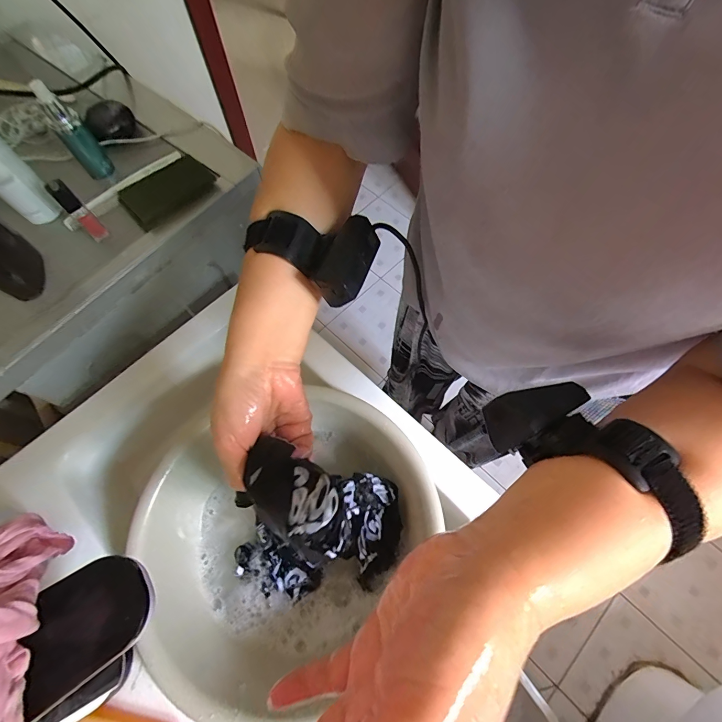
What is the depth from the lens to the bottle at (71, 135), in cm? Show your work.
Opposite edges: (33, 79), (106, 178)
Actual size across the line of sight ~ 15.6 cm
Size in the image = sqrt((106 - 33)**2 + (178 - 79)**2) = 123 px
Focal length ~ 370 px
Depth = focal length * actual size / size in the image = 370 * 15.6 / 123 = 46.9 cm
